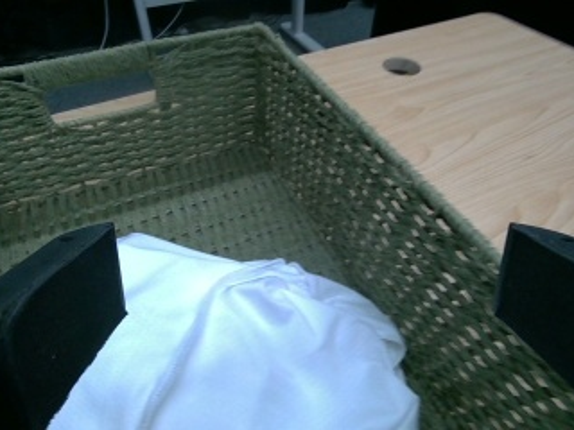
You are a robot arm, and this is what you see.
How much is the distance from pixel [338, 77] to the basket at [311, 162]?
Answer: Roughly 9.5 in
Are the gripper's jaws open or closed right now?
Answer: Open
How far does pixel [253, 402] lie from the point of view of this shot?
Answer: Roughly 7.5 in
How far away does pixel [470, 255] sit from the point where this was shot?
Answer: Roughly 6.8 in
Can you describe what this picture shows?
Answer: An open gripper is over a green woven basket holding a crumpled white cloth, with a light wood tabletop beside it.
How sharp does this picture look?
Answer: Slightly soft and grainy
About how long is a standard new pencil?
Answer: About 19 centimetres
